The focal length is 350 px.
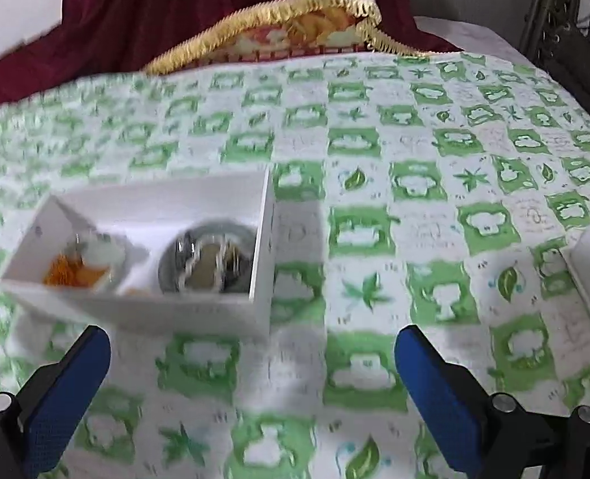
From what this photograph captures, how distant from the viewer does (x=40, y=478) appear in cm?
12.8

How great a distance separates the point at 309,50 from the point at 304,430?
17.90 inches

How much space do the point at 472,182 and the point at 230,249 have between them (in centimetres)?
19.2

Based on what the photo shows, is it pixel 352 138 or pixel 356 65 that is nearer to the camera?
pixel 352 138

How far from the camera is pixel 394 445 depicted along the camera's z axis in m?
0.144

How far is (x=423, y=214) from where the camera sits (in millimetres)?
233

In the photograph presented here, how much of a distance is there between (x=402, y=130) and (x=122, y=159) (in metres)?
0.274

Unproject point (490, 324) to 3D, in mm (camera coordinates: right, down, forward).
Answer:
(116, 49, 177)

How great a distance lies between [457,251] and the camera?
8.31 inches

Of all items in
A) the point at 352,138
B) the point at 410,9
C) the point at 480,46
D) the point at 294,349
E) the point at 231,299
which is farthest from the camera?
the point at 480,46

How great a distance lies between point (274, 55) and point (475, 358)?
0.447 metres

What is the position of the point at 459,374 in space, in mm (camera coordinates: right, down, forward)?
(46, 37, 83)

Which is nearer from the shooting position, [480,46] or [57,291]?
[57,291]

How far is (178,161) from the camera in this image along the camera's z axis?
299 millimetres

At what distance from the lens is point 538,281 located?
186 millimetres

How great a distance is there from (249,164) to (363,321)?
163 mm

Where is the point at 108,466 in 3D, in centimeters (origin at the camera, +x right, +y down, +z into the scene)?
(-9.8, 12.7, 14.0)

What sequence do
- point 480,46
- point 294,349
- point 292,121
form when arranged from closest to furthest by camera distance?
point 294,349 → point 292,121 → point 480,46

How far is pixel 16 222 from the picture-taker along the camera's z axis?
270 millimetres

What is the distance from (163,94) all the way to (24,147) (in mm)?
232

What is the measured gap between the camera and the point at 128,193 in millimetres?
230

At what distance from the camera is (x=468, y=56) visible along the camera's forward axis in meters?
0.377

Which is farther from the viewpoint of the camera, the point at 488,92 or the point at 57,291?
the point at 488,92
